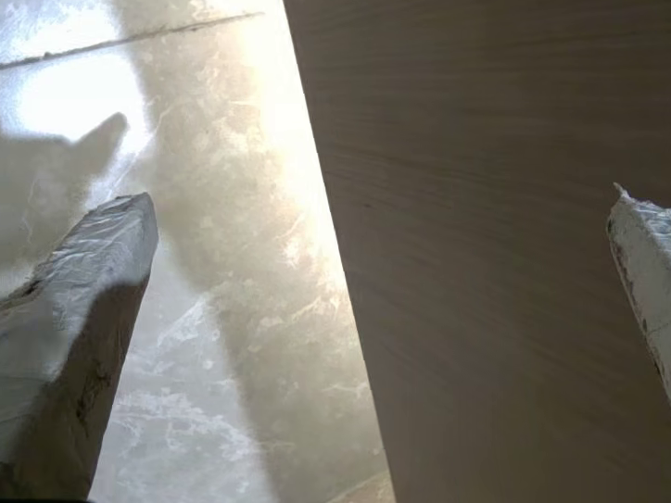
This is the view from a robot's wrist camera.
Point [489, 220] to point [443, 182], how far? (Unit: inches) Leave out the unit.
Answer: 1.3
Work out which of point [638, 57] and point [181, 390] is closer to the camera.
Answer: point [638, 57]
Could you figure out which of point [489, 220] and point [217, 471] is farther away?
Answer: point [217, 471]
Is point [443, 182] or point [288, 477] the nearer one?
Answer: point [443, 182]
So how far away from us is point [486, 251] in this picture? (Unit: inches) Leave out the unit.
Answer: 11.2
